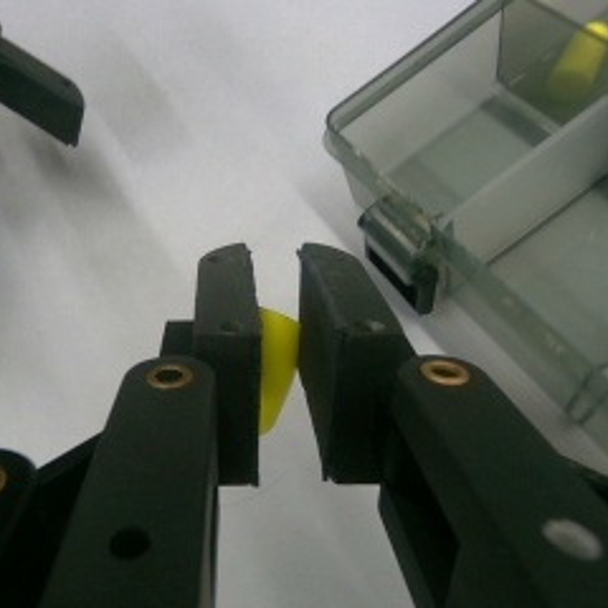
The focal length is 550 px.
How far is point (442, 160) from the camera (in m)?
0.185
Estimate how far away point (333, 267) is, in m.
0.097
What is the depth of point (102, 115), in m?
0.257
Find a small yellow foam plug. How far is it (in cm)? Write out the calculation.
Pixel: (573, 77)
Edge pixels: (563, 52), (599, 70)
Apparent size = sqrt((599 - 563)^2 + (70 - 52)^2) = 40 px
Actual size ≈ 1.1 cm
Distance = focal length * actual size / apparent size = 550 * 1.1 / 40 = 15.1 cm
